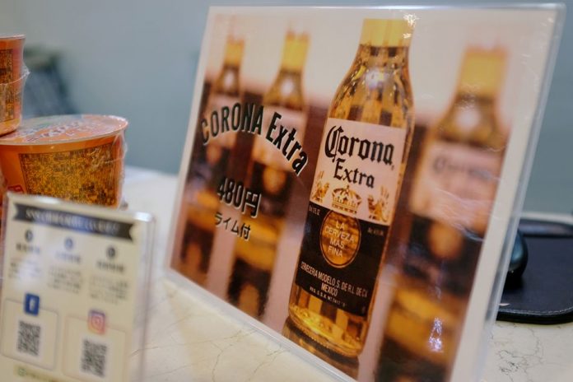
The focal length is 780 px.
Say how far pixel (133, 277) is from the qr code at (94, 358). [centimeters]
5.6 centimeters
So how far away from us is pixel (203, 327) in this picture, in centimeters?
58.8 centimeters
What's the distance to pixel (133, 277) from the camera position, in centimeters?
45.1 centimeters
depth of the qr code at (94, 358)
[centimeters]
46.1 centimeters
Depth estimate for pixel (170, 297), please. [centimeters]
62.8 centimeters
